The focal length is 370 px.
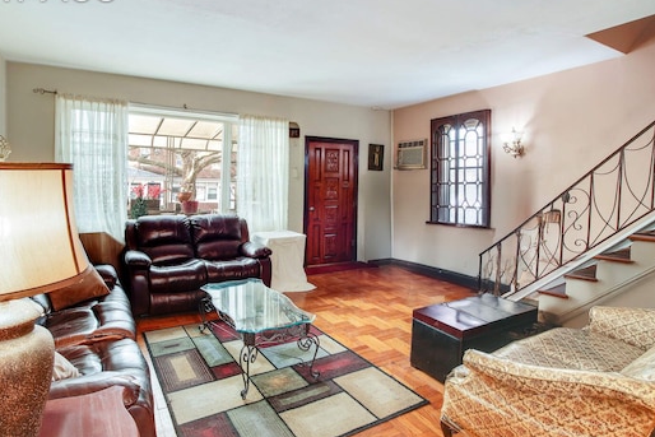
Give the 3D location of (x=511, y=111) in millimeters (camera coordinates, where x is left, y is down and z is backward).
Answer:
(-2180, -1280, -4661)

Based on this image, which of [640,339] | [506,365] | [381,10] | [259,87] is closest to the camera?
[506,365]

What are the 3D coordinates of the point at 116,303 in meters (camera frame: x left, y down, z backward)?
(1.52, 0.61, -2.53)

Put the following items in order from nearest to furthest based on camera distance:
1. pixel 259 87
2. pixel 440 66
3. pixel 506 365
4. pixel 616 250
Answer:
pixel 506 365, pixel 616 250, pixel 440 66, pixel 259 87

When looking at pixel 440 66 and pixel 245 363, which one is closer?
pixel 245 363

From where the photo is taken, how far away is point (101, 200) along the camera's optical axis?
396 cm

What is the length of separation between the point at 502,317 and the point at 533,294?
1.16 meters

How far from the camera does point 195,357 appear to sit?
8.91 ft

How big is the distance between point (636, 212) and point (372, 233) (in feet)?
10.9

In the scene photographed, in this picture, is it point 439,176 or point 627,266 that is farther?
point 439,176

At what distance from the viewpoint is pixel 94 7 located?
2506mm

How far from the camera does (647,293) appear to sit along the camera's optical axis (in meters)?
2.96

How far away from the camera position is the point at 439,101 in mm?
5487

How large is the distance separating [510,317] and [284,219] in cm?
324

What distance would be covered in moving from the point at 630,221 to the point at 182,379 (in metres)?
4.18

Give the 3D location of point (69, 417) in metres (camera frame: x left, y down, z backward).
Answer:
(0.76, 0.58, -1.02)

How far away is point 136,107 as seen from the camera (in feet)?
13.9

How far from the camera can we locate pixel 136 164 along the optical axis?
14.8 feet

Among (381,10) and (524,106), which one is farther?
(524,106)

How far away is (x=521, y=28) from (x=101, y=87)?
422 cm

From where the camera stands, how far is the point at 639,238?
2.91 meters

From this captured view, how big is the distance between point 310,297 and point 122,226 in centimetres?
233

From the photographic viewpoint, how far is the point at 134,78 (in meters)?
4.22
